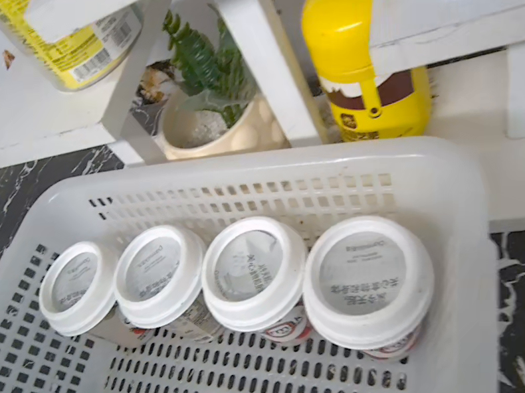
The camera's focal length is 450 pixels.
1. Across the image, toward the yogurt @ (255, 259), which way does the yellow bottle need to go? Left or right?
left
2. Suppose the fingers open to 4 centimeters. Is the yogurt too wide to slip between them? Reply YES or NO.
YES
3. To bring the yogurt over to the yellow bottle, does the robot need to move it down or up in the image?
up
